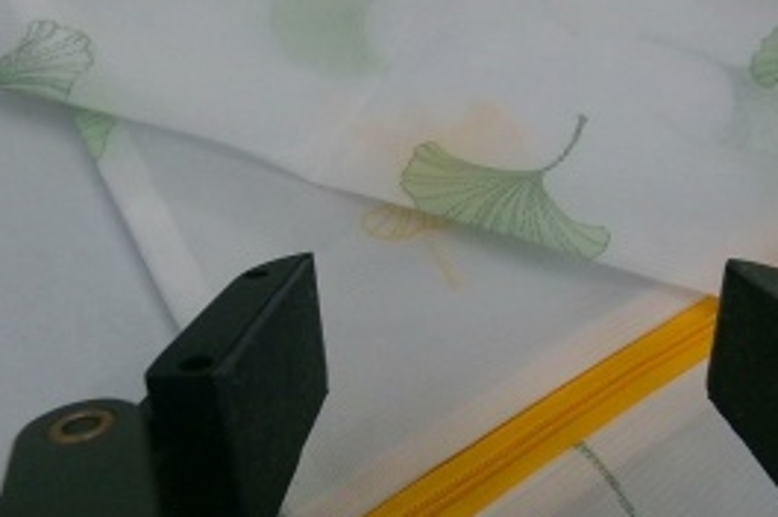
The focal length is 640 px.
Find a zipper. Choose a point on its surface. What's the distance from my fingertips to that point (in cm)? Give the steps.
Where the fingertips would meet: pixel (504, 290), depth ≈ 10.8 cm
Zipper: pixel (515, 442), depth ≈ 13.7 cm
Ahead = object depth − fingertip depth = 13.7 − 10.8 = 2.9 cm
Right of the fingertips ≈ 0.4 cm
Down from the fingertips ≈ 3.1 cm
Total distance = √(ahead² + right² + down²) = √(2.9² + 0.4² + 3.1²) = 4.3 cm
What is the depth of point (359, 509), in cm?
12.8
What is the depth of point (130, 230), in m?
0.16
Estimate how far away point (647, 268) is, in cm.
16.3
